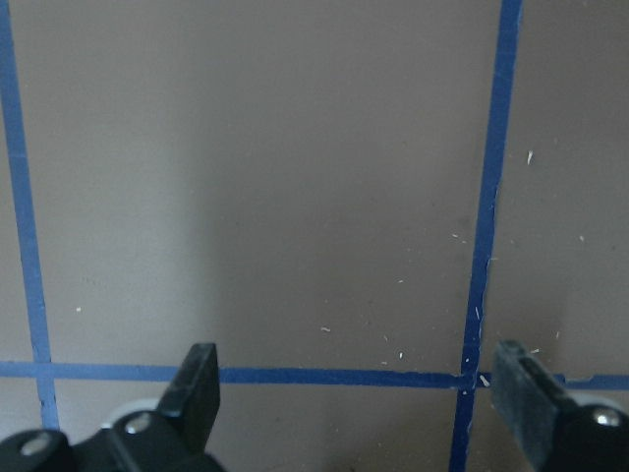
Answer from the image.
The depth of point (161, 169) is 23 centimetres.
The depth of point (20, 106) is 23 centimetres.
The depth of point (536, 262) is 24 centimetres.
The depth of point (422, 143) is 23 centimetres.
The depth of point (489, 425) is 26 centimetres.
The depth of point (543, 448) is 8 centimetres.
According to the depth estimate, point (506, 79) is 22 centimetres from the camera.
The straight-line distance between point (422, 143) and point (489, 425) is 17 centimetres.
